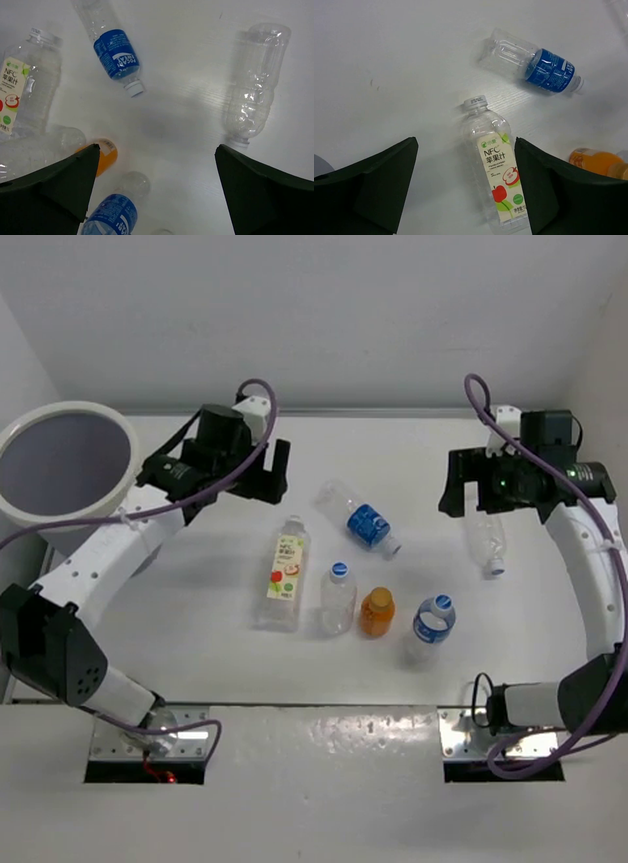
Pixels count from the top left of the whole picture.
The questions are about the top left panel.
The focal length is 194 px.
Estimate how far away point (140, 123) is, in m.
0.391
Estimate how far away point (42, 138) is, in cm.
32.6
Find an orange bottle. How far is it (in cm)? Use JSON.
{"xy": [106, 154], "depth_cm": 36.0}
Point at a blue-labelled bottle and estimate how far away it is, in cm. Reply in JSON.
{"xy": [113, 215], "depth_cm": 26.2}
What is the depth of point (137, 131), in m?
0.394
